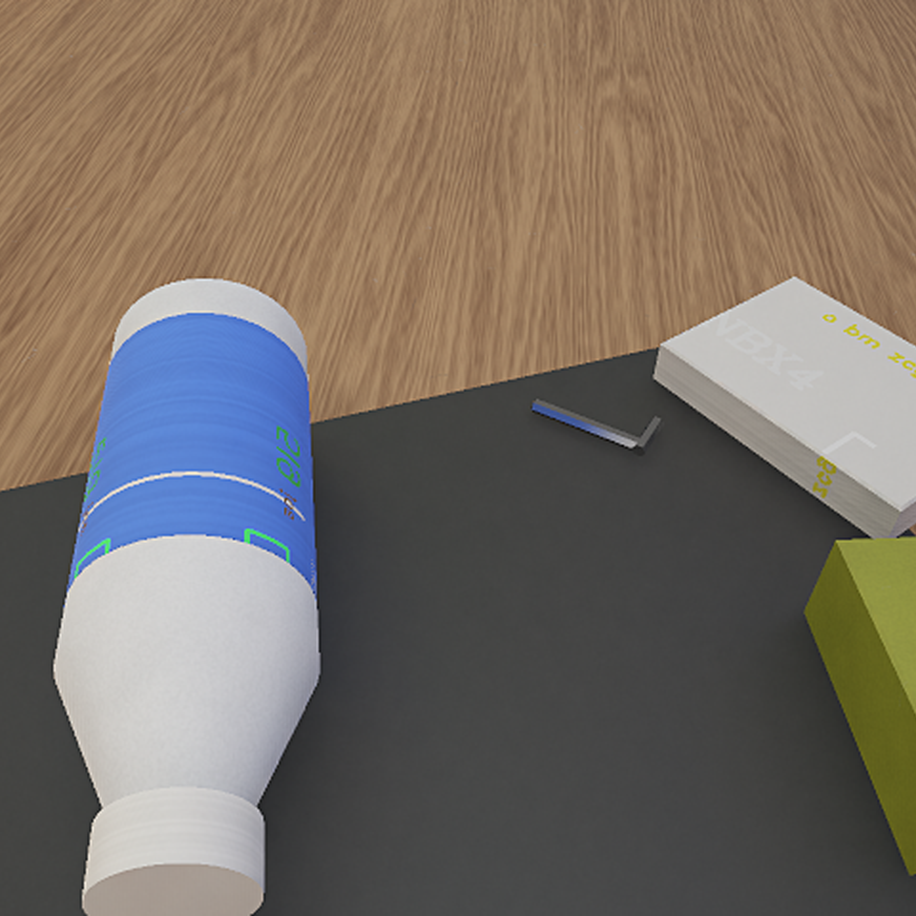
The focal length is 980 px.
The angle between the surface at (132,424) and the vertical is 63°.
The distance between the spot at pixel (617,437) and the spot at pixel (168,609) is 149mm.
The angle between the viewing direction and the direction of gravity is 46°.
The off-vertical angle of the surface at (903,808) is 0°.
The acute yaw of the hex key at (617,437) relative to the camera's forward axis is 61°.
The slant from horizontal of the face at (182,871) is 88°.
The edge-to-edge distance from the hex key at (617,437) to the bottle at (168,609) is 68mm.
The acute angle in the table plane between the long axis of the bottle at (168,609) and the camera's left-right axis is 82°.
